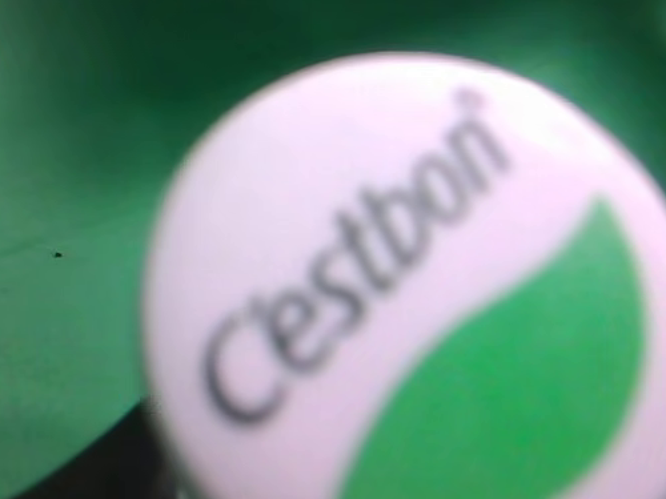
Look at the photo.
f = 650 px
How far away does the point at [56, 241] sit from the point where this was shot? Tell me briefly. 38.0cm.
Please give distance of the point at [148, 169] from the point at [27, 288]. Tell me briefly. About 9.4cm.
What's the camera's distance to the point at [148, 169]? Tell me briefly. 39.3cm, roughly.
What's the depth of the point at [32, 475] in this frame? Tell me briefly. That's 34.6cm.
